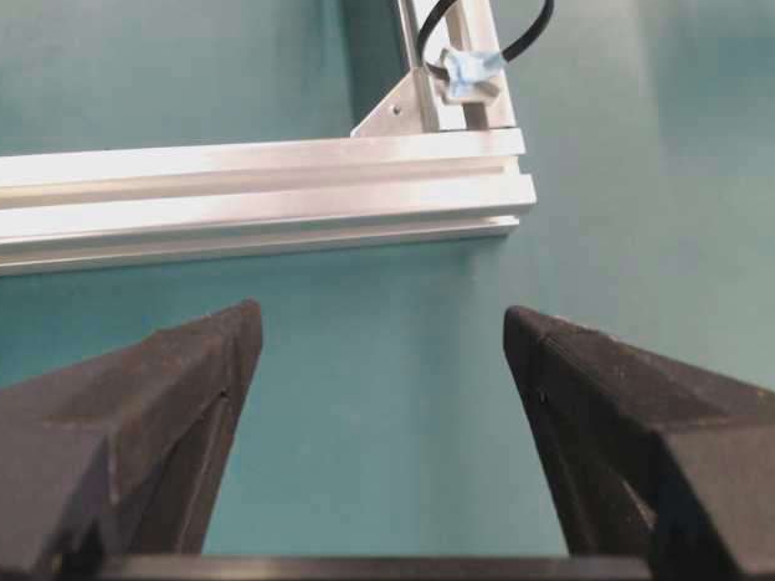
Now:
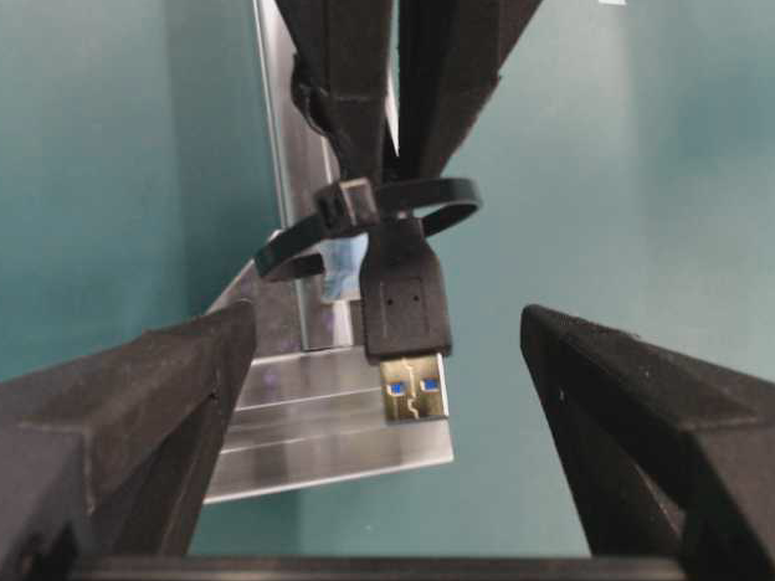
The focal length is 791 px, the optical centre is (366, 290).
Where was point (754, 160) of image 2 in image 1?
[728, 63]
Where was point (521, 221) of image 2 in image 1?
[568, 92]
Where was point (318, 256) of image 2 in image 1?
[445, 69]
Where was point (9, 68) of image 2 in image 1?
out of view
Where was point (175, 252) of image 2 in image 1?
[339, 99]
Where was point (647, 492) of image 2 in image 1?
on the gripper
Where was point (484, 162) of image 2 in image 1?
[541, 55]
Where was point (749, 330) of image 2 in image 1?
[734, 169]
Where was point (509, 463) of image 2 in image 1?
[569, 243]
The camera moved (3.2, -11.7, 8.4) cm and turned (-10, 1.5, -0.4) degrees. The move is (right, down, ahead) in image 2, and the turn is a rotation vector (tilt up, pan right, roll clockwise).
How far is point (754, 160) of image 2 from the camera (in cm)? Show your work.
Same point in image 1: (728, 63)
Lens distortion: small
Corrected for the turn = (728, 63) rotated by (10, -1.5, 0.4) degrees = (729, -89)
Disparity in y = -89 − 160 = -249 px
Pixels from centre = -89 − 290 = -379 px
Depth = (focal length × move down − pixels from centre × move ahead) / disparity = (791 × (-11.7) − (-379) × 8.4) / (-249) = (-9254.7 − (-3183.6)) / (-249) = -6071.1 / (-249) = 24.4 cm
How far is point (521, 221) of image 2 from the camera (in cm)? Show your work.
Same point in image 1: (568, 92)
Lens distortion: small
Corrected for the turn = (568, 92) rotated by (10, -1.5, 0.4) degrees = (560, -60)
Disparity in y = -60 − 221 = -281 px
Pixels from centre = -60 − 290 = -350 px
Depth = (focal length × move down − pixels from centre × move ahead) / disparity = (791 × (-11.7) − (-350) × 8.4) / (-281) = (-9254.7 − (-2940)) / (-281) = -6314.7 / (-281) = 22.5 cm
